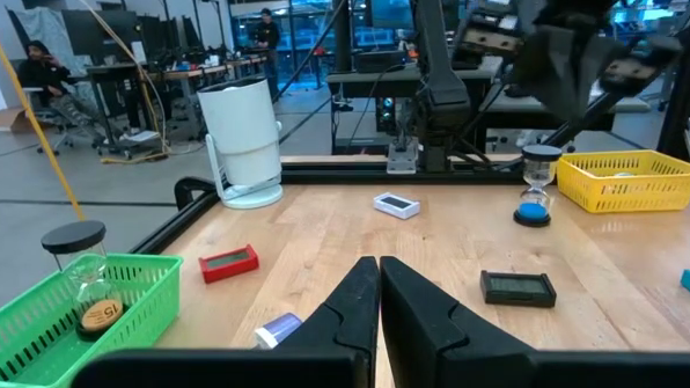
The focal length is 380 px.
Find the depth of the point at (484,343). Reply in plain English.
6 centimeters from the camera.
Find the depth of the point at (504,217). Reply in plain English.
52 centimeters from the camera.
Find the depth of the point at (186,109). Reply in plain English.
410 centimeters from the camera.
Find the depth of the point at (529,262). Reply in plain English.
42 centimeters from the camera.
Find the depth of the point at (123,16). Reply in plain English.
355 centimeters from the camera.
